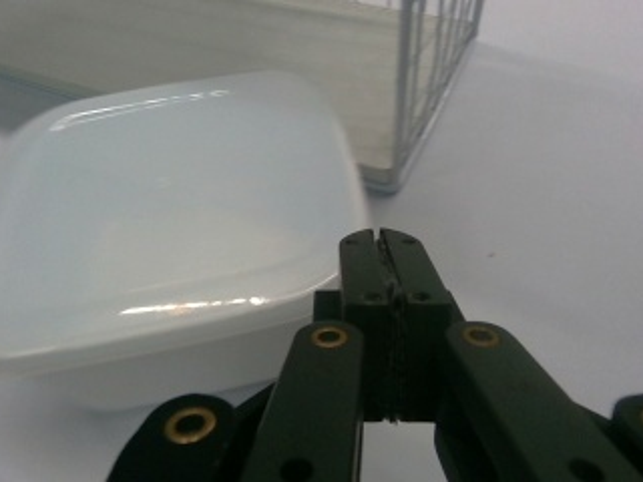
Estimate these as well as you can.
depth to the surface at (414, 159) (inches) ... 9.1
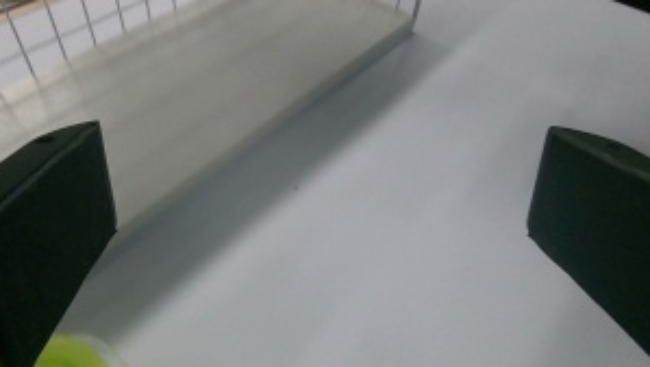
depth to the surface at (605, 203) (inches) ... 3.2
